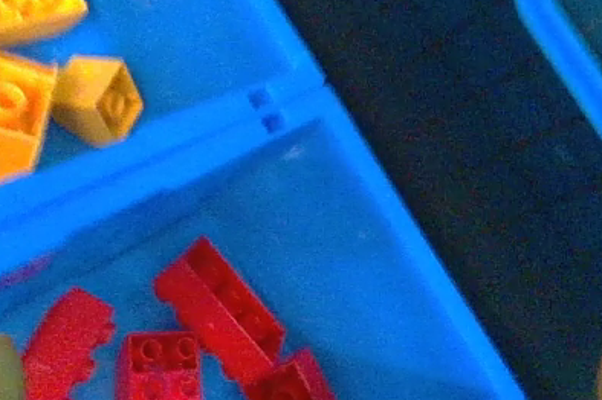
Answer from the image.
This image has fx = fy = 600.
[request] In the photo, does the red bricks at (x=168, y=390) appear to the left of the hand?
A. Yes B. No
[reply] A
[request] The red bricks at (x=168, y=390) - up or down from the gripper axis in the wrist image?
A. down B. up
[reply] A
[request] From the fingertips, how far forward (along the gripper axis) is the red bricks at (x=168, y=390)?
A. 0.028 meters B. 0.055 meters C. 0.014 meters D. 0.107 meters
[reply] D
